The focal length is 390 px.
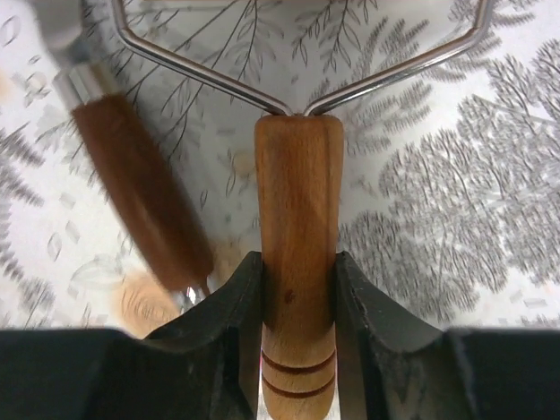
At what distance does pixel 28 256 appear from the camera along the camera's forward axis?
0.613 feet

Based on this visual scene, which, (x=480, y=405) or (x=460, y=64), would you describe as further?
(x=460, y=64)

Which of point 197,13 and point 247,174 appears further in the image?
point 247,174

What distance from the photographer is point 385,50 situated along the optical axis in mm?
135

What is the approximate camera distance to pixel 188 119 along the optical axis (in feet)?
0.502

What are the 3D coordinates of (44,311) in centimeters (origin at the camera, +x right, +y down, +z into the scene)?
(-11.8, 5.1, 19.9)

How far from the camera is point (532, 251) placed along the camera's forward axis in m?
0.158

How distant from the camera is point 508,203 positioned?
0.496ft

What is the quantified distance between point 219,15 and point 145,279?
0.119 metres

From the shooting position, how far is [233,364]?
7.1 centimetres

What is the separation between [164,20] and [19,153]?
3.35 inches

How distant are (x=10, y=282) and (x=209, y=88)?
0.460 feet

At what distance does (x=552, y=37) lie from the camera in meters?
0.127

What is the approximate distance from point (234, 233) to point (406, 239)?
0.074 m

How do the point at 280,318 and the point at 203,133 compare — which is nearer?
the point at 280,318

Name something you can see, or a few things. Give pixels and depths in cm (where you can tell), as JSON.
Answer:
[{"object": "wooden handle", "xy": [298, 191], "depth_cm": 11.3}, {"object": "wire fork", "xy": [187, 70]}]

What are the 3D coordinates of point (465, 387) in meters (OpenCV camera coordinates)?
(0.015, 0.015, 0.031)

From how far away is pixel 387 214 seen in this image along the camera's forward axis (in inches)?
6.25
